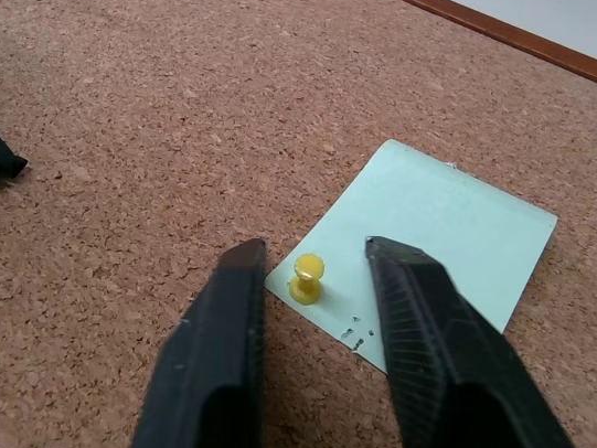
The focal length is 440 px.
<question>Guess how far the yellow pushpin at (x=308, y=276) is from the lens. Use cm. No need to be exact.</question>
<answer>Close to 9 cm.</answer>
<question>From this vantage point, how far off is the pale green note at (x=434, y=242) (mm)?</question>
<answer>It's about 113 mm away.</answer>
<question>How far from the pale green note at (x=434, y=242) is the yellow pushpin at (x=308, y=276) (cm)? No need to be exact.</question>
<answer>Approximately 4 cm.</answer>
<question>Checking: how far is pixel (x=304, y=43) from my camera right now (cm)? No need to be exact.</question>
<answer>18 cm.</answer>
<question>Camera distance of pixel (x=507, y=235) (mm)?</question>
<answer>Roughly 120 mm from the viewpoint.</answer>
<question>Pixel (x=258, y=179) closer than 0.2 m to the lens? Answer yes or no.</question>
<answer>Yes.</answer>
